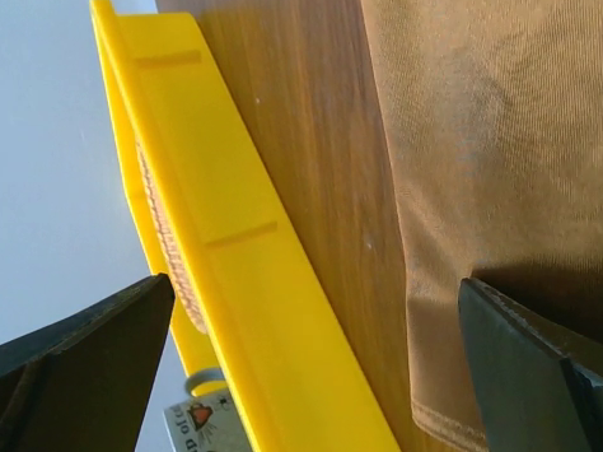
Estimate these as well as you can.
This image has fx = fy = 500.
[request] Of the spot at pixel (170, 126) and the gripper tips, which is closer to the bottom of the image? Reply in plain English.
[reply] The gripper tips are nearer the bottom of the image than the spot at pixel (170, 126).
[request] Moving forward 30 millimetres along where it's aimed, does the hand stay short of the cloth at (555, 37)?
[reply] no
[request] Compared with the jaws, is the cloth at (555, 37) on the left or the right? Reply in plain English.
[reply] To center on the cloth at (555, 37), the arm must translate right.
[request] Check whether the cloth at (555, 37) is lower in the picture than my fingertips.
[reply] No.
